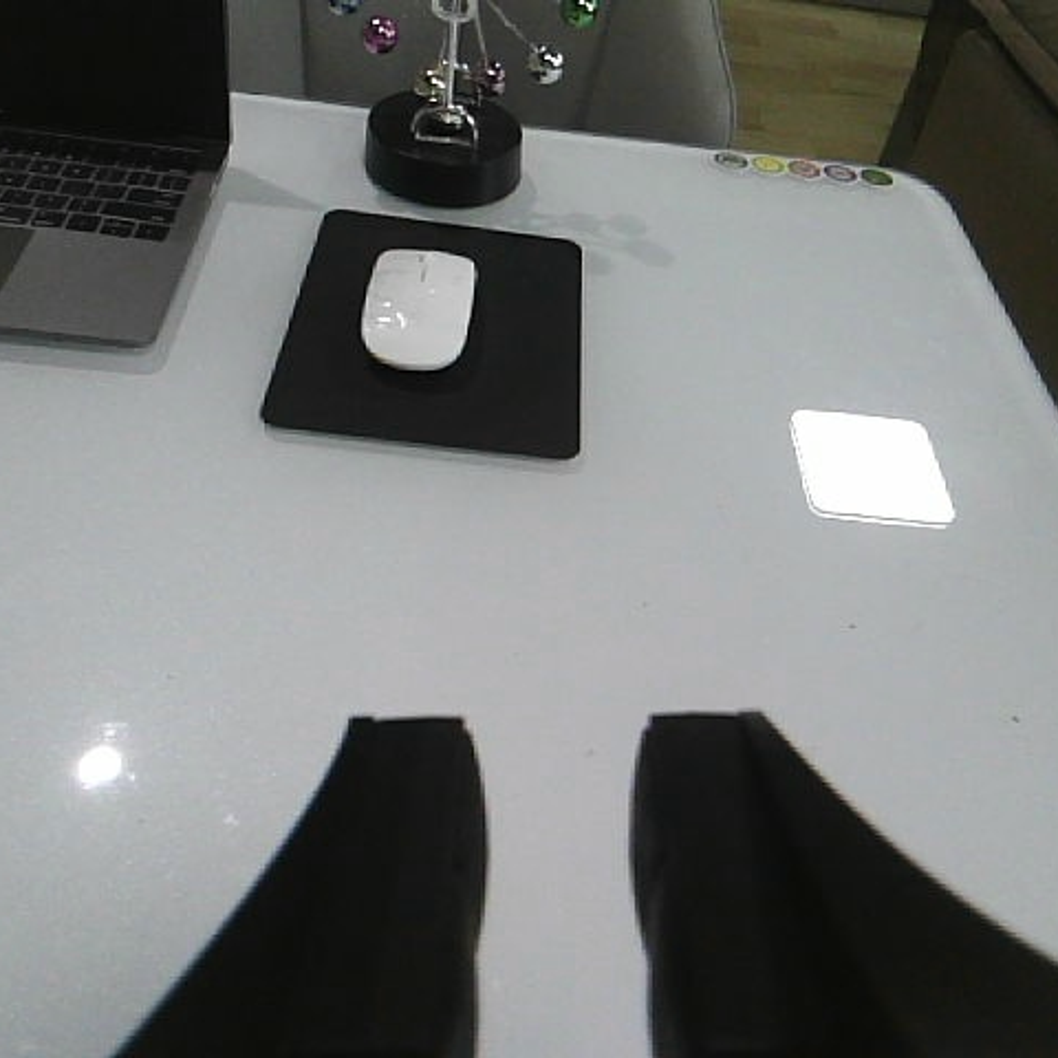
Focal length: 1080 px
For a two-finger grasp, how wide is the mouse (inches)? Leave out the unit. 2.3
